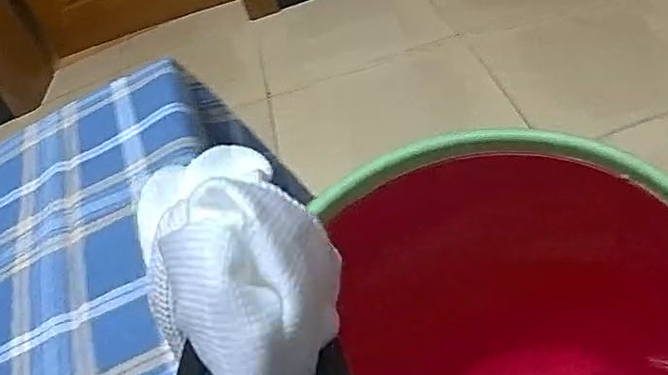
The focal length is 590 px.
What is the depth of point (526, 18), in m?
1.314
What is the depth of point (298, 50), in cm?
156.9
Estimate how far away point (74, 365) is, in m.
0.267
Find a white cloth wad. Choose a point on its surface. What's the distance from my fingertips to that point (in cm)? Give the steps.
Where the fingertips would meet: pixel (263, 370), depth ≈ 12.9 cm
White cloth wad: pixel (243, 266), depth ≈ 9.3 cm
Ahead = object depth - fingertip depth = 9.3 - 12.9 = -3.6 cm
Right of the fingertips ≈ -0.4 cm
Down from the fingertips ≈ -2.7 cm
Total distance = √(ahead² + right² + down²) = √((-3.6)² + (-0.4)² + (-2.7)²) = 4.5 cm
